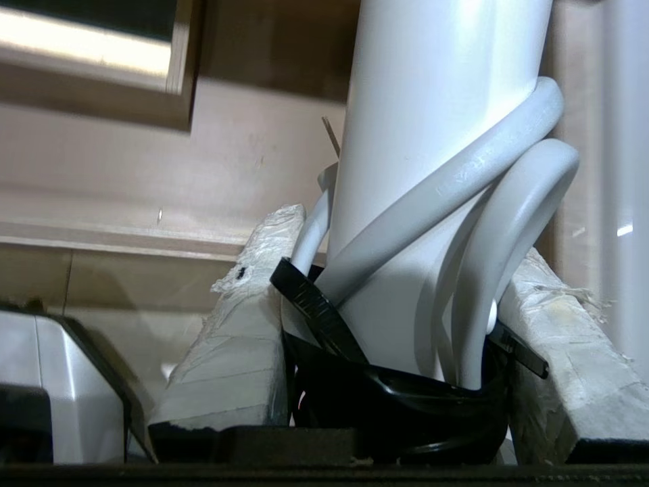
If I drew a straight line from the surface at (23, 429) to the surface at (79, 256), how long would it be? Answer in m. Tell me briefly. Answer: My estimate is 0.322 m.
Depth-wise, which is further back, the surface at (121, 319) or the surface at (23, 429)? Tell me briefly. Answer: Looks like the surface at (121, 319).
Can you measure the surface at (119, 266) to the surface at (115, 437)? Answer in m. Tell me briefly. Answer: About 0.305 m.
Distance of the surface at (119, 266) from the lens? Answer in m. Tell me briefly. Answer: Close to 0.808 m.
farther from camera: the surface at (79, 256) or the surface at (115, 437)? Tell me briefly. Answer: The farther one is the surface at (79, 256).
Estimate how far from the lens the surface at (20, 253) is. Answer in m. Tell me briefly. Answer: Close to 0.773 m.
